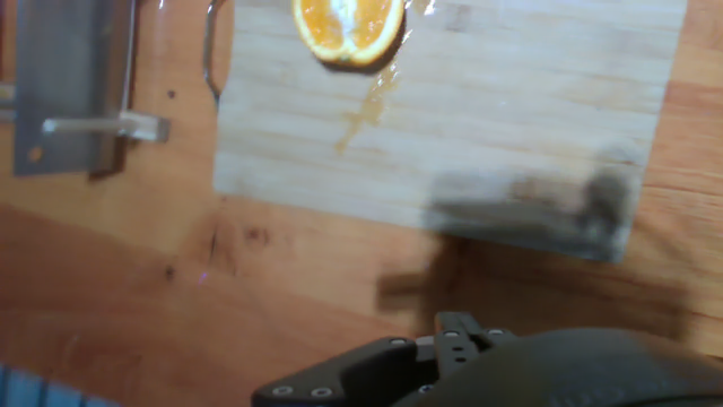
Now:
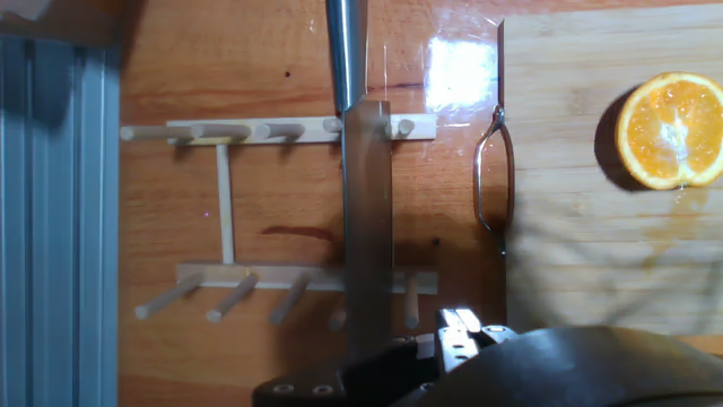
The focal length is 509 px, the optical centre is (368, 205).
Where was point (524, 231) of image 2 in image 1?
[236, 93]
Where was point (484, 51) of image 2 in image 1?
out of view
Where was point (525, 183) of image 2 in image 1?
[238, 45]
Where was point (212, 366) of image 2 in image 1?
out of view
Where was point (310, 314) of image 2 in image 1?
hidden
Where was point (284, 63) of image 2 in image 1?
out of view
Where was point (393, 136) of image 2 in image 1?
out of view
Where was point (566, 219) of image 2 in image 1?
[274, 88]
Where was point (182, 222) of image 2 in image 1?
out of view
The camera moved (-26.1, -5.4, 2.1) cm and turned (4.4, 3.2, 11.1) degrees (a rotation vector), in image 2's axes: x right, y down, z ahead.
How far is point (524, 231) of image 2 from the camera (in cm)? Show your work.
Match in image 1: (236, 93)
Lens distortion: small
With the camera's turn undone = (236, 93) rotated by (-4.4, -3.2, -11.1) degrees = (192, 162)
Parallax in x = 192 - 524 = -332 px
Pixels from centre = 192 - 368 = -176 px
Depth = (focal length · move right - pixels from centre · move ahead) / parallax = (509 · (-26.1) - (-176) · 2.1) / (-332) = (-13284.9 - (-369.6)) / (-332) = -12915.3 / (-332) = 38.9 cm
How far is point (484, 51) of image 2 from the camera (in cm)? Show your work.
Match in image 1: out of view, so can't triangulate
Depth ≈ 39.3 cm
